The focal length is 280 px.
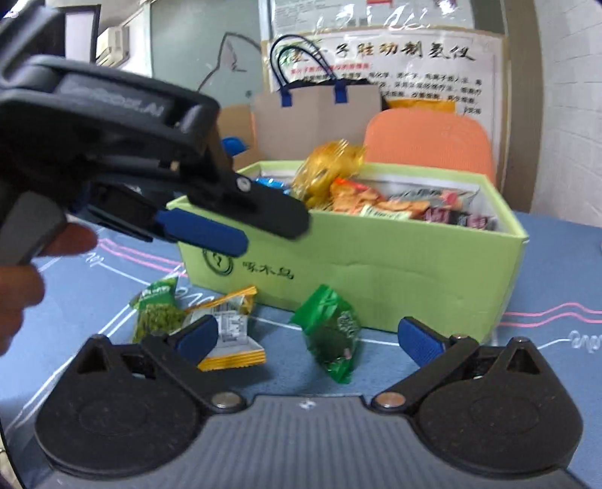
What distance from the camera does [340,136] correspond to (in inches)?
31.96

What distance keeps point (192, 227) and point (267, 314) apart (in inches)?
4.25

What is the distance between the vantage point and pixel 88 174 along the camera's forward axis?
0.257 ft

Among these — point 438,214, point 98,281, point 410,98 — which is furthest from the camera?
point 410,98

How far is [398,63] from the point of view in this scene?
0.81 m

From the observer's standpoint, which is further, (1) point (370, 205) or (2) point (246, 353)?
(1) point (370, 205)

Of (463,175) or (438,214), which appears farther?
(463,175)

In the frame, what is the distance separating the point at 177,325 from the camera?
0.20 m

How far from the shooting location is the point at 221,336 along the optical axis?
0.555 feet

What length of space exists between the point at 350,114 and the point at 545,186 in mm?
720

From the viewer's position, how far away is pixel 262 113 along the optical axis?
852 mm

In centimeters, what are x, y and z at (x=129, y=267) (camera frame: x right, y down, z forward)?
(-24.1, 2.2, 31.7)

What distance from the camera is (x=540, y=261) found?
0.25 metres

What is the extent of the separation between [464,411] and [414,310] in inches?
5.57

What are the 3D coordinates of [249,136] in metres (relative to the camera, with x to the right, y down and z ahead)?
(-0.209, -0.392, 0.890)

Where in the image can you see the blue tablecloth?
(557,263)

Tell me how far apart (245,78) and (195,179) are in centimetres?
130.1

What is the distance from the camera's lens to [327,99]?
2.537 ft
